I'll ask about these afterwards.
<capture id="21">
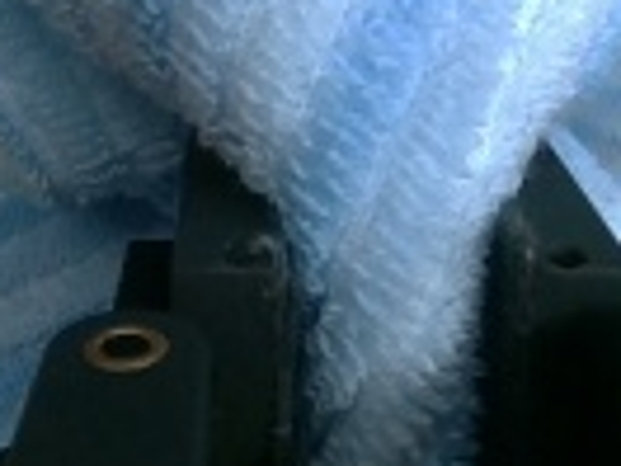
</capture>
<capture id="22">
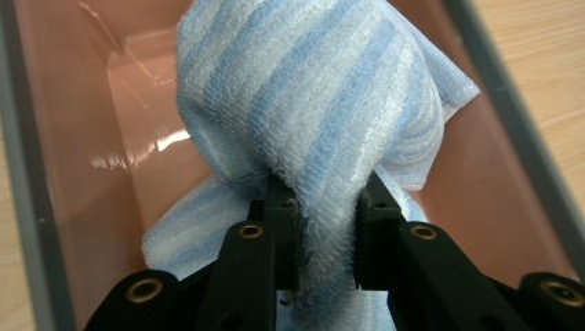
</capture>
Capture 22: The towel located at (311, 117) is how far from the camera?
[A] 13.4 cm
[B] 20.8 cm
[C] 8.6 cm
C
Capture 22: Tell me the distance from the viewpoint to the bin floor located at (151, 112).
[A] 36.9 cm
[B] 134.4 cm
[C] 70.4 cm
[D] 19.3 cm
D
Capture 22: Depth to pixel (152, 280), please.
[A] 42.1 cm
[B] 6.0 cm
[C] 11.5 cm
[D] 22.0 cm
B
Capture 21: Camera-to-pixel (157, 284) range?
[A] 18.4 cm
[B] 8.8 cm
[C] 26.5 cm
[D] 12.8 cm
B
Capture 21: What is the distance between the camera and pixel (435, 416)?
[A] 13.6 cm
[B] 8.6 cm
B
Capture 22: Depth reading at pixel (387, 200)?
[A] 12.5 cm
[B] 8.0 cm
B
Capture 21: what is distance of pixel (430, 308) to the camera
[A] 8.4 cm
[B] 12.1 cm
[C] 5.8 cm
A
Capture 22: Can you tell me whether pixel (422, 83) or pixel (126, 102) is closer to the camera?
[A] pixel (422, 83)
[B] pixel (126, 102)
A
